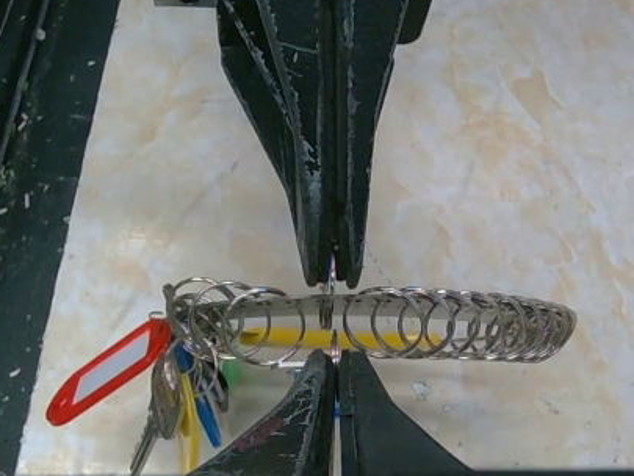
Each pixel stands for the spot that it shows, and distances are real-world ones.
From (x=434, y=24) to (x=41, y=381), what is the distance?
29.5cm

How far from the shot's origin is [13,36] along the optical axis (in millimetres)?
322

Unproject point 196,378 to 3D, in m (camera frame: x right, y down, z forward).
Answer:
(-0.039, 0.045, 0.197)

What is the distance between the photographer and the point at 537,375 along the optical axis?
28.8cm

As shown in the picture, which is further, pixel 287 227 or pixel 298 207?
pixel 287 227

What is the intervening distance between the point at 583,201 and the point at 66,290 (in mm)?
272

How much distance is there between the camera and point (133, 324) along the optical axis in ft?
0.880

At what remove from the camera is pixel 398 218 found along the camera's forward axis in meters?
0.315

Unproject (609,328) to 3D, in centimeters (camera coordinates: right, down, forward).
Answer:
(15.2, 4.7, 30.7)

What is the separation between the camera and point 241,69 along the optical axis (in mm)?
180

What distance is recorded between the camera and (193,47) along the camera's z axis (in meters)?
0.342

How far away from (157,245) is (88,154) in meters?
0.058

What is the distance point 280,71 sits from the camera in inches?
5.36

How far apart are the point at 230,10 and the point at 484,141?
0.713ft

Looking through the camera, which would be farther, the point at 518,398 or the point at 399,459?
the point at 518,398

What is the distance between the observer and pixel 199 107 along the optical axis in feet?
1.066

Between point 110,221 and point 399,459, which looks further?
point 110,221
